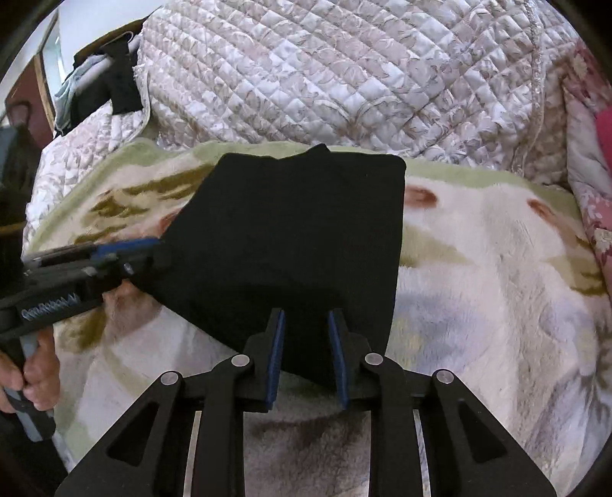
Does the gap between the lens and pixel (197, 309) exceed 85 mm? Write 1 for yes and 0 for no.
1
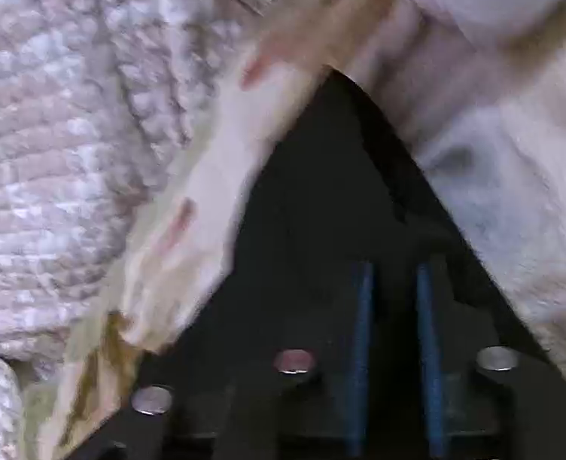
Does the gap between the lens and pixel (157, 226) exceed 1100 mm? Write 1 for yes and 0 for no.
0
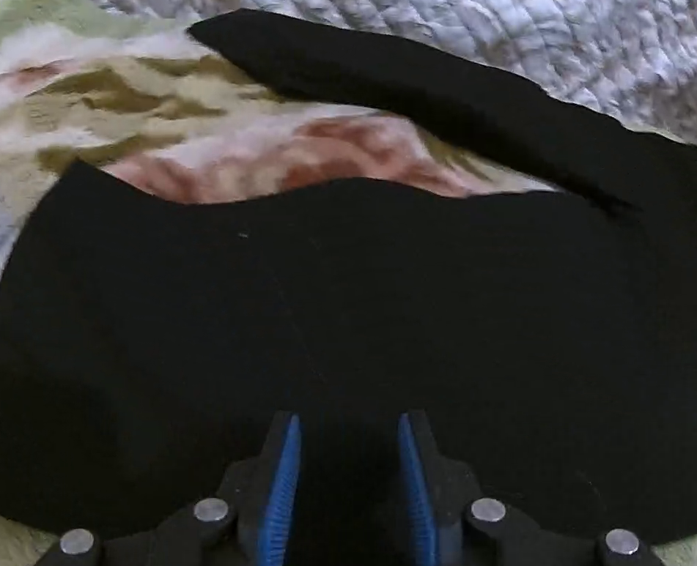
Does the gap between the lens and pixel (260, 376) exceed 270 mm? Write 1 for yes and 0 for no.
0
